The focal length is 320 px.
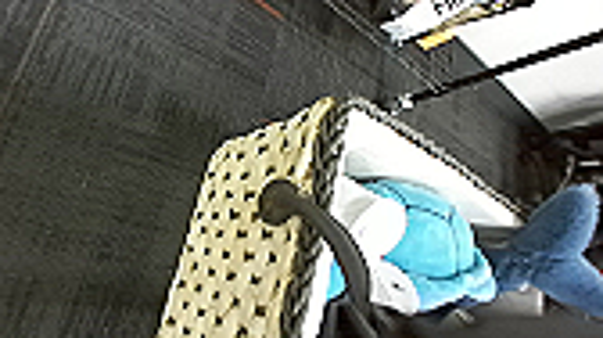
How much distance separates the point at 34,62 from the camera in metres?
0.513

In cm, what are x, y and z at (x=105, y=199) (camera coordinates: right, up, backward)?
(-33.1, -3.7, -55.4)

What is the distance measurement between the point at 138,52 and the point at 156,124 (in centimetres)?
14.1

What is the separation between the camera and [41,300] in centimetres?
48.6

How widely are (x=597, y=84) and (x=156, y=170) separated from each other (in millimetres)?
1777

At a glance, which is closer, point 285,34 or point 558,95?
point 285,34

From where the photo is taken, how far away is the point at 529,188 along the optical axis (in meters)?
1.729

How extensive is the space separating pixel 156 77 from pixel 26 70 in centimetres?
19.7

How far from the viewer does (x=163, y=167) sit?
0.619 m

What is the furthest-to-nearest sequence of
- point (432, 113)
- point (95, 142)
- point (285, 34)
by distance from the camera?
point (432, 113) > point (285, 34) > point (95, 142)

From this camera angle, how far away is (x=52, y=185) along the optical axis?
51.0cm

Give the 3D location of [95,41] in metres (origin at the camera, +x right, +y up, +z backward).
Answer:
(-0.360, 0.243, -0.570)

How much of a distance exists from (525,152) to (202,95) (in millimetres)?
1789

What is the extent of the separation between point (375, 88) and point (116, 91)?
0.759 m

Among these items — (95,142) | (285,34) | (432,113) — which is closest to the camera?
(95,142)

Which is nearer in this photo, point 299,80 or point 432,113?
point 299,80

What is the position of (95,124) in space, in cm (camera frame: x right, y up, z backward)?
(-35.2, 9.4, -55.7)

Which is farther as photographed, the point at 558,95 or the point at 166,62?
the point at 558,95

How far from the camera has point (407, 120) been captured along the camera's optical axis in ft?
3.723

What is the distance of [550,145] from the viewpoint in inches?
67.56

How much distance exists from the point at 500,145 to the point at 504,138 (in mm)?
78

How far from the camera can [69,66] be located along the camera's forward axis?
54.3 centimetres

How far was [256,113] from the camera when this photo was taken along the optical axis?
76.2 centimetres
